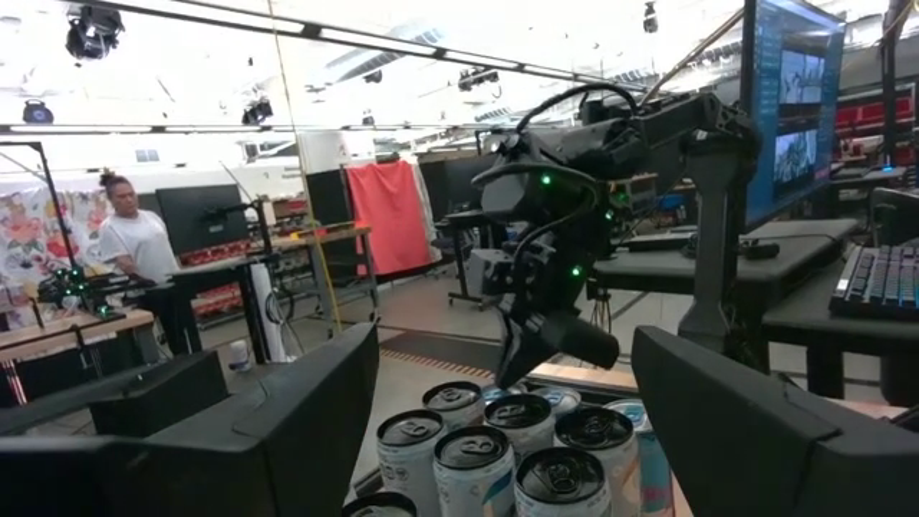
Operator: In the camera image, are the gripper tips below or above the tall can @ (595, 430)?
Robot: Above.
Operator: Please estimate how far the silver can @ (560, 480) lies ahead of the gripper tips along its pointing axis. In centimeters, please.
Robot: 11.8 centimeters.
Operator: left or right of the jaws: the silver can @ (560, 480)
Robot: Right.
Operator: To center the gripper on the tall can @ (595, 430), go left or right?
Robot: Right.
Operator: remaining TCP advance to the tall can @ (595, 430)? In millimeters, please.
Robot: 170 millimeters.
